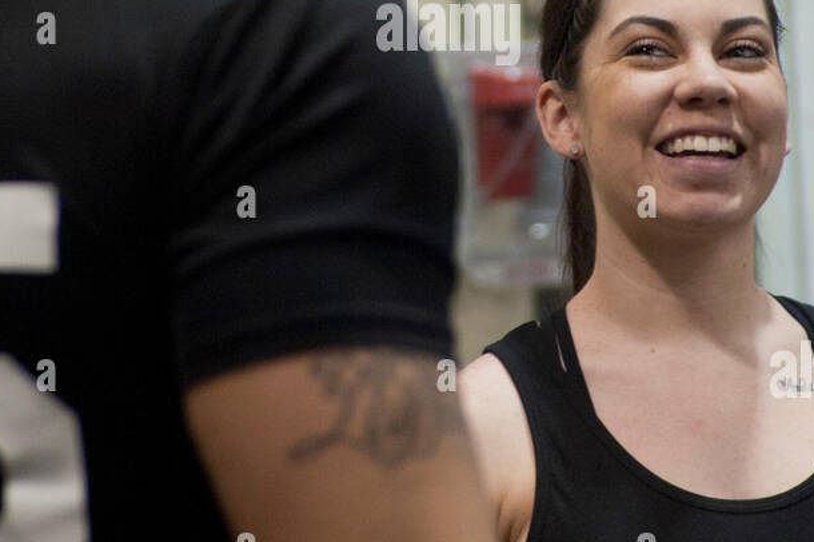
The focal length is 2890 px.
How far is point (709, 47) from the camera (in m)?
2.255
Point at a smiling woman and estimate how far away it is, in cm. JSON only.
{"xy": [698, 341], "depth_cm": 223.3}
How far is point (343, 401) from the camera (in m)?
1.580
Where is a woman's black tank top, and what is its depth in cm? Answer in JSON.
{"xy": [714, 537], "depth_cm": 209.5}
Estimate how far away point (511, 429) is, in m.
2.146
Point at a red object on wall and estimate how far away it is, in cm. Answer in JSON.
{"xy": [506, 131], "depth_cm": 320.7}
